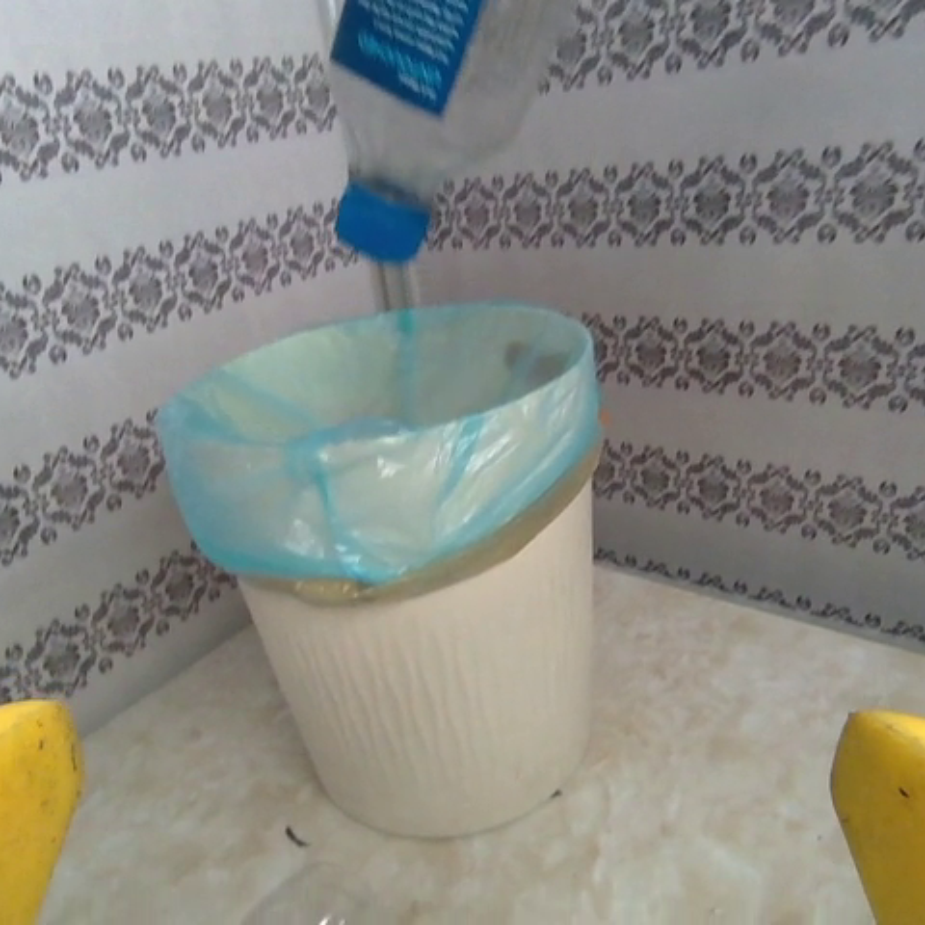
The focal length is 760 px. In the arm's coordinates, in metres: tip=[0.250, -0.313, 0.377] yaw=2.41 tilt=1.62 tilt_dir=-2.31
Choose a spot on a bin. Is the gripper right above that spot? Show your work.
Bin: at (444, 654)
Going straight down, the gripper lands: below the picture
Error right in the picture ≈ -0.030 m
Error up in the picture ≈ 0.273 m
Picture right, in the arm's axes = (cos(yaw), sin(yaw)) = (cos(2.41), sin(2.41)) = (-0.744, 0.668)
Picture up, in the arm's axes = (-sin(yaw), cos(yaw)) = (-0.668, -0.744)
Move = error right * picture right + error up * picture up = -0.030 * (-0.744, 0.668) + 0.273 * (-0.668, -0.744) = (-0.160, -0.223) m
New position = tip + move = (0.250, -0.313) + (-0.160, -0.223) = (0.090, -0.536) m
Length of the move = sqrt((-0.160)^2 + (-0.223)^2) = 0.274 m
Lined up (within 0.02 m)? 0.274 >= 0.02, so no
